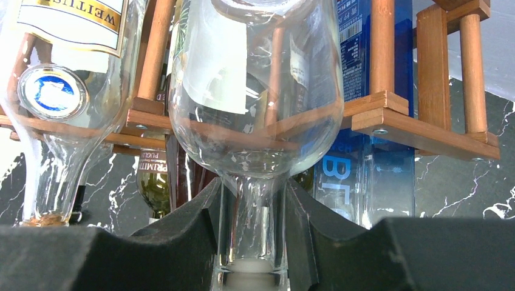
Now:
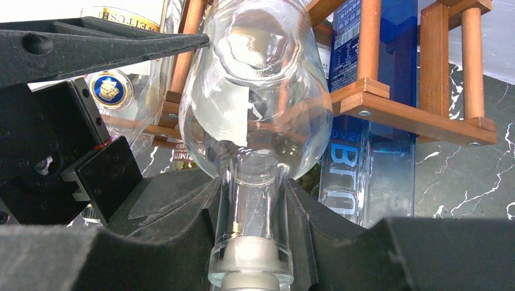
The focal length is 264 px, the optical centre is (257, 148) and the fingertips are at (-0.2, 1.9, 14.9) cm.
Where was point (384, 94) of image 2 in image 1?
[404, 110]
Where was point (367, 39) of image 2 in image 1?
[382, 45]
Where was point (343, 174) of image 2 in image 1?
[335, 188]
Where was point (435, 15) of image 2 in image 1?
[434, 19]
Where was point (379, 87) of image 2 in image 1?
[399, 102]
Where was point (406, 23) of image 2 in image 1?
[401, 25]
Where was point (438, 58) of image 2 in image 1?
[438, 66]
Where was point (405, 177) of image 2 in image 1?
[404, 189]
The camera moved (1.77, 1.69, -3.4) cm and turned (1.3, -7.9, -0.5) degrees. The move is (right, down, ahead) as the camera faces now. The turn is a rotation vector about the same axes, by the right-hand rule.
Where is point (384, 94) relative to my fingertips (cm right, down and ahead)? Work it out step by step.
Match in image 1: (404, 110)
Lens distortion: small
Corrected for the turn = (404, 110) rotated by (-1.3, 7.9, 0.5) degrees = (456, 114)
Parallax in x = 456 - 384 = 72 px
Pixels from centre = 456 - 257 = 199 px
Depth = (focal length * move right - pixels from centre * move ahead) / parallax = (264 * 1.77 - 199 * (-3.4)) / 72 = (467.28 - (-676.6)) / 72 = 1143.88 / 72 = 15.9 cm
Right of the camera = (x - centre x) * depth / focal length = (384 - 257) * 15.9 / 264 = 7.6 cm
Down from the camera = (y - centre y) * depth / focal length = (94 - 148) * 15.9 / 264 = -3.3 cm
From the fingertips = (right, down, depth) - fingertips = (7.6, -3.3, 15.9) - (-0.2, 1.9, 14.9) = (7.8, -5.2, 1.0) cm
Between the fingers? no
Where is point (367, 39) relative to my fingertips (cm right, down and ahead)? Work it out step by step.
Match in image 1: (382, 45)
Lens distortion: small
Corrected for the turn = (382, 45) rotated by (-1.3, 7.9, 0.5) degrees = (430, 45)
Parallax in x = 430 - 367 = 63 px
Pixels from centre = 430 - 257 = 173 px
Depth = (focal length * move right - pixels from centre * move ahead) / parallax = (264 * 1.77 - 173 * (-3.4)) / 63 = (467.28 - (-588.2)) / 63 = 1055.48 / 63 = 16.8 cm
Right of the camera = (x - centre x) * depth / focal length = (367 - 257) * 16.8 / 264 = 7.0 cm
Down from the camera = (y - centre y) * depth / focal length = (39 - 148) * 16.8 / 264 = -6.9 cm
From the fingertips = (right, down, depth) - fingertips = (7.0, -6.9, 16.8) - (-0.2, 1.9, 14.9) = (7.2, -8.8, 1.9) cm
Between the fingers? no
